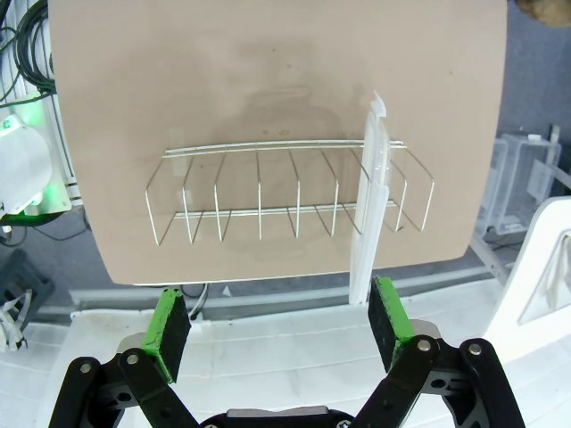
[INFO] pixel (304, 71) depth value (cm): 34.2
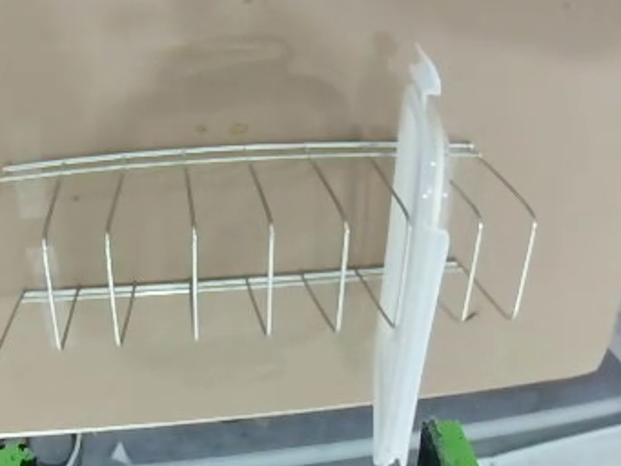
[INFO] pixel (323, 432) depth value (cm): 167.1
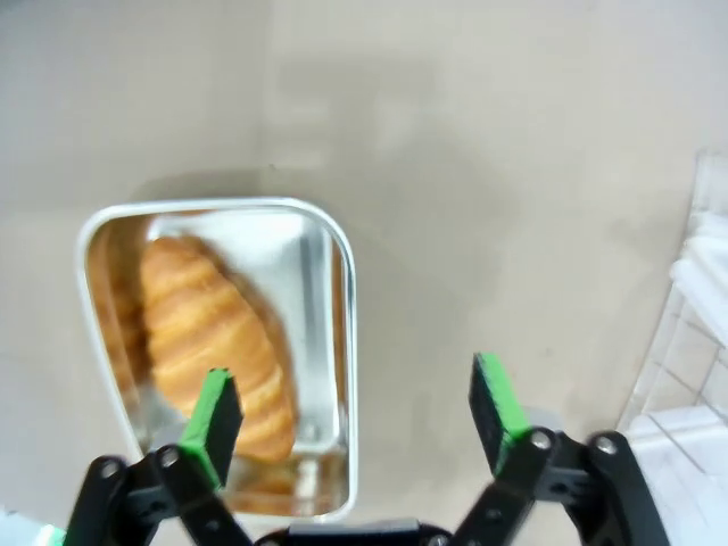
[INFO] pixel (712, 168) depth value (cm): 20.3
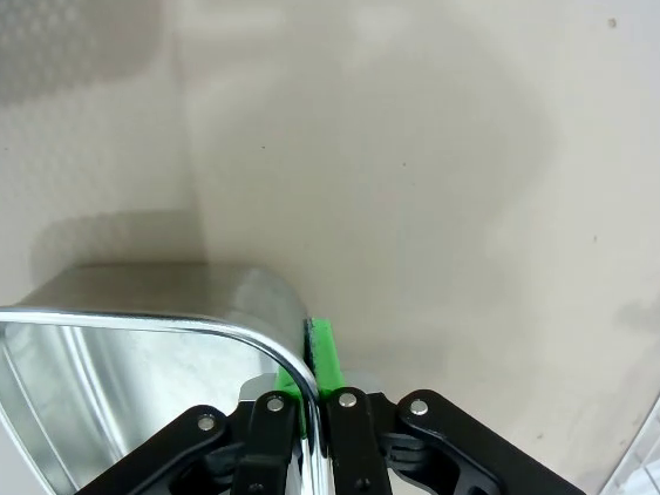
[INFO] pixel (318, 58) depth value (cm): 11.7
